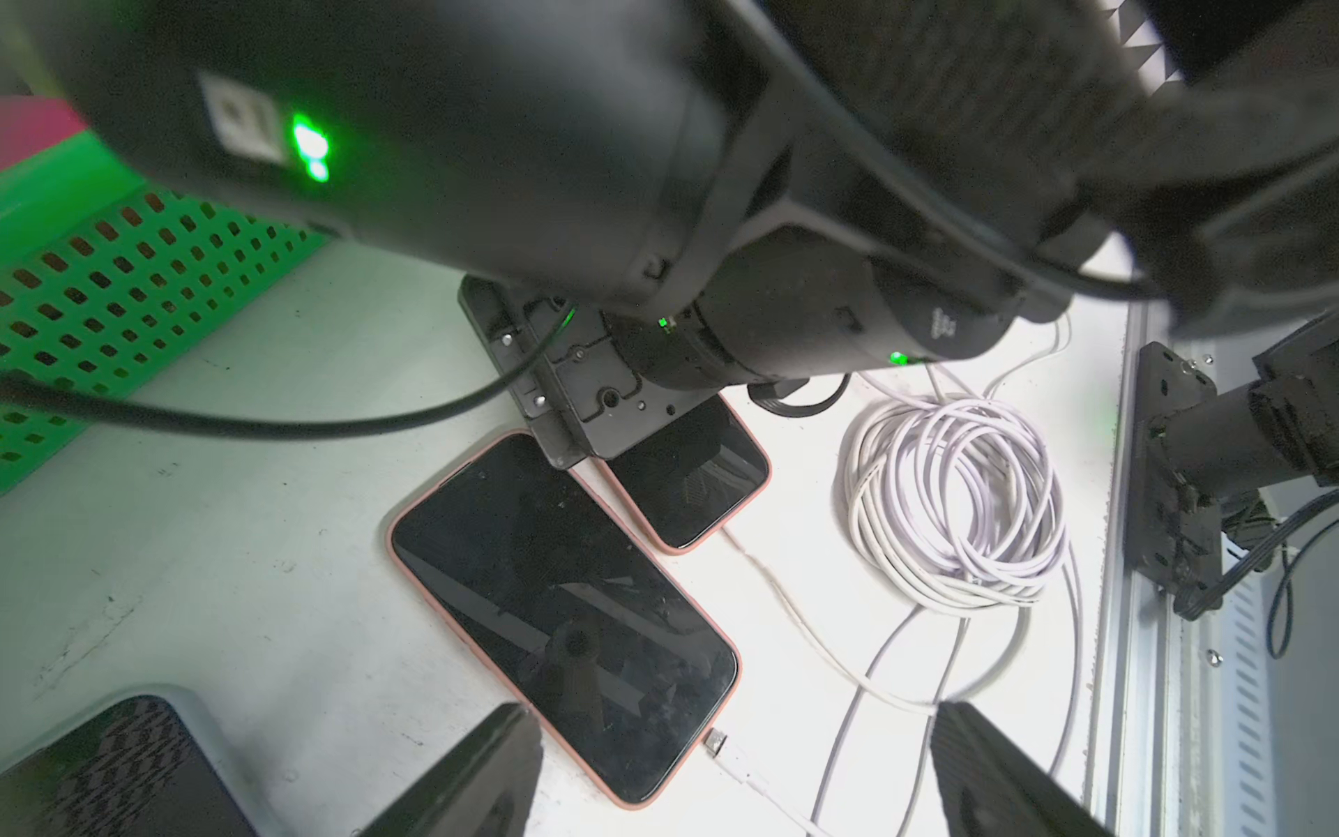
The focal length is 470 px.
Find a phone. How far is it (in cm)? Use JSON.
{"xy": [546, 585], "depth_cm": 19.7}
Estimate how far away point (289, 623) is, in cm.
17.7
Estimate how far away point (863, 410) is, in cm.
28.2
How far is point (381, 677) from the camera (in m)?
0.18
